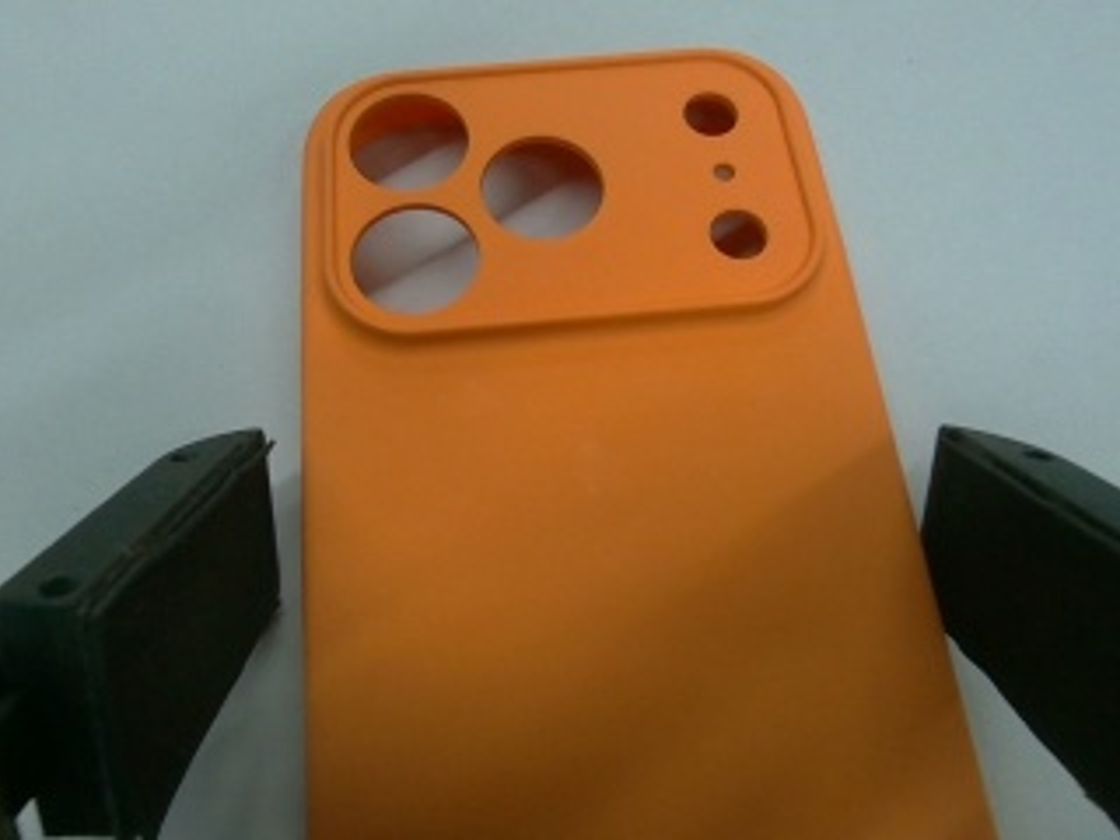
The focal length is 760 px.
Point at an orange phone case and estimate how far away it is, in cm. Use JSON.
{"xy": [628, 642], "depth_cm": 8.1}
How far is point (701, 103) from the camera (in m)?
0.104
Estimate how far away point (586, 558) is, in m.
0.083
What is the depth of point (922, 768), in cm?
7.8
